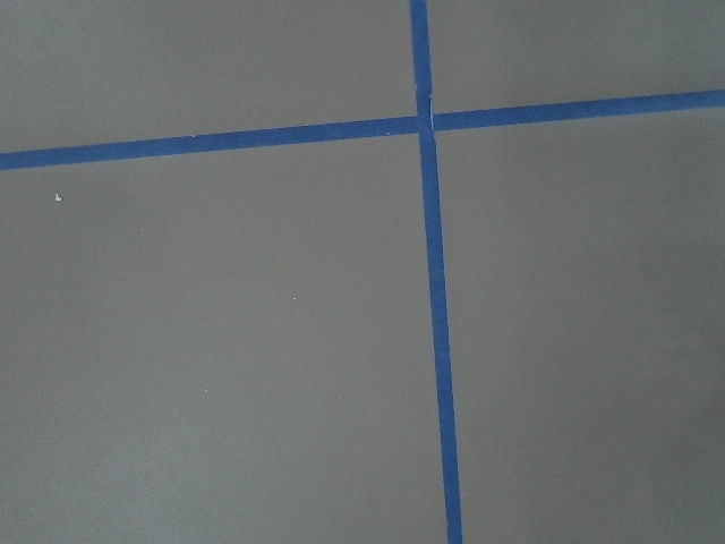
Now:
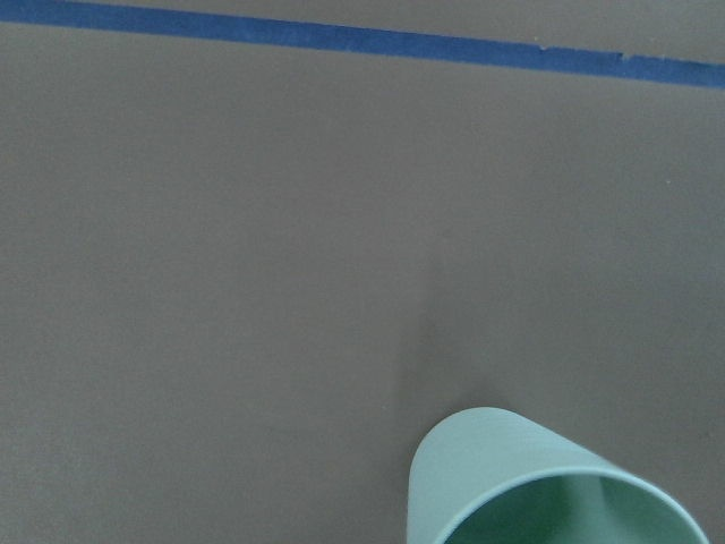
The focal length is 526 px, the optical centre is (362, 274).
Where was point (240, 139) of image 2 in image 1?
[628, 179]
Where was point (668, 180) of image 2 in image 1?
out of view
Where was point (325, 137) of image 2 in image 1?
[682, 168]
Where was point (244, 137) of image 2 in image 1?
[630, 177]
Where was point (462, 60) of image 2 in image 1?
out of view
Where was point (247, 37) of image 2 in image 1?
[626, 111]
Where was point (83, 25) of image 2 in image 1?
[519, 121]
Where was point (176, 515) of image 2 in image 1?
[607, 419]
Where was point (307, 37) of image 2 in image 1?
[665, 105]
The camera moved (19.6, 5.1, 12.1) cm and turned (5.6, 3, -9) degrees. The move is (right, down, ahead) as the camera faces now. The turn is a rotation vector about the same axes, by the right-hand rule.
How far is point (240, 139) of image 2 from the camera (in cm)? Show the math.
Same point in image 1: (628, 179)
Lens distortion: small
Corrected for the turn = (628, 179) rotated by (-5.6, -3, 9) degrees = (599, 272)
Disparity in x = 599 - 240 = 359 px
Pixels from centre = 599 - 362 = 237 px
Depth = (focal length * move right - pixels from centre * move ahead) / disparity = (526 * 19.6 - 237 * 12.1) / 359 = (10309.6 - 2867.7) / 359 = 7441.9 / 359 = 20.7 cm
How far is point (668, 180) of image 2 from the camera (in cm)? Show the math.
Same point in image 1: out of view, so can't triangulate
Depth ~ 21.1 cm
